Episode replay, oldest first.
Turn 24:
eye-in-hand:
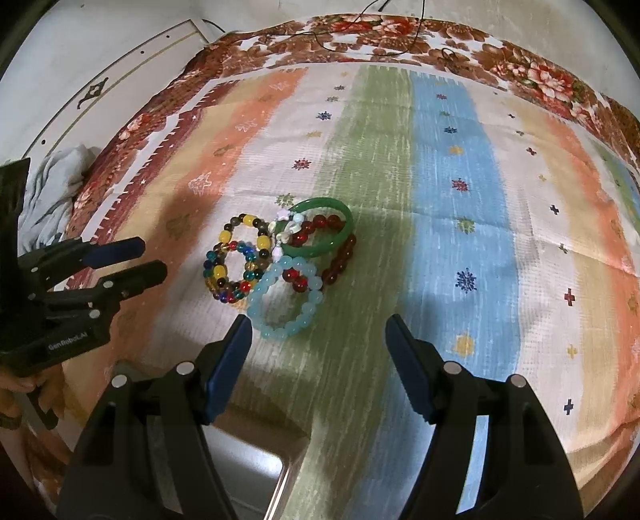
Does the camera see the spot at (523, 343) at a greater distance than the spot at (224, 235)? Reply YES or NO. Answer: NO
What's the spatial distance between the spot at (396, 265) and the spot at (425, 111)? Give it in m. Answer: I'd say 0.279 meters.
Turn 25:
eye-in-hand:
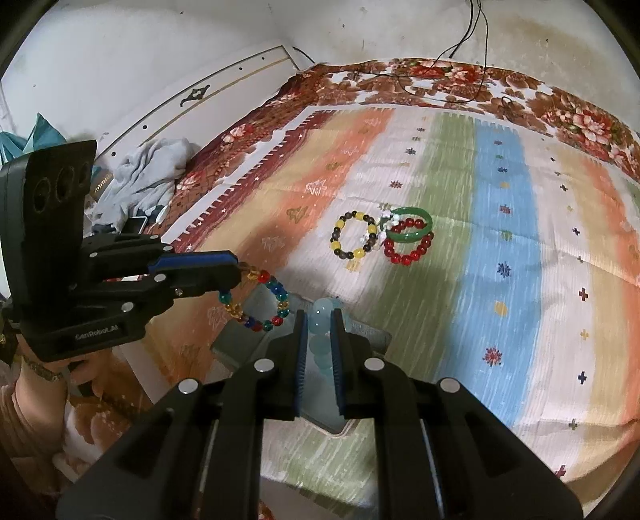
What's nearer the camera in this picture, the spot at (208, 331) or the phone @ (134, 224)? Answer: Should be the spot at (208, 331).
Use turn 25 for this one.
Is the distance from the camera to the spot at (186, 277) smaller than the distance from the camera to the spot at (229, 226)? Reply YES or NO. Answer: YES
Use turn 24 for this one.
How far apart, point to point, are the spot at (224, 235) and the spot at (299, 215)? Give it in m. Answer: roughly 0.084 meters
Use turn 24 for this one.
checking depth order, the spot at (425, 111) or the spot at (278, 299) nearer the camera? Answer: It looks like the spot at (278, 299) is nearer.
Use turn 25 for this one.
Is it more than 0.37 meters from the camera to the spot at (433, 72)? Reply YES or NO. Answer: YES
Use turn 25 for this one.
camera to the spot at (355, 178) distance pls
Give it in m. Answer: Roughly 0.422 meters from the viewpoint.
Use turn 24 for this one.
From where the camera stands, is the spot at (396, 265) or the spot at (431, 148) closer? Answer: Going with the spot at (396, 265).
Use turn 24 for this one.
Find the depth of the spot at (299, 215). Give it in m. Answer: Its depth is about 0.229 meters.
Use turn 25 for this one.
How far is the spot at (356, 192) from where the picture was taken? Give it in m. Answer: Maybe 0.399 meters.
